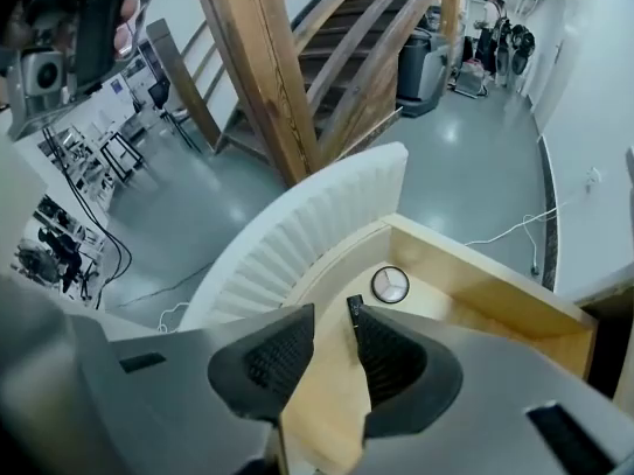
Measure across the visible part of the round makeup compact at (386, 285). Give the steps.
Actual size ≈ 5.1 cm
Edges: (370, 285), (409, 285)
Size in the image = 409 - 370 = 39 px
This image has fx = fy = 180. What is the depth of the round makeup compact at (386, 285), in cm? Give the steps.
Depth = focal length · actual size / size in the image = 180 · 5.1 / 39 = 23.5 cm
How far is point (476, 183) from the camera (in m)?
0.940
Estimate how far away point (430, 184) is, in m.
0.976
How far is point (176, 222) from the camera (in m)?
1.064
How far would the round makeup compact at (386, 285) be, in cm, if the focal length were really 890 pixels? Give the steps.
Depth = focal length · actual size / size in the image = 890 · 5.1 / 39 = 116.4 cm
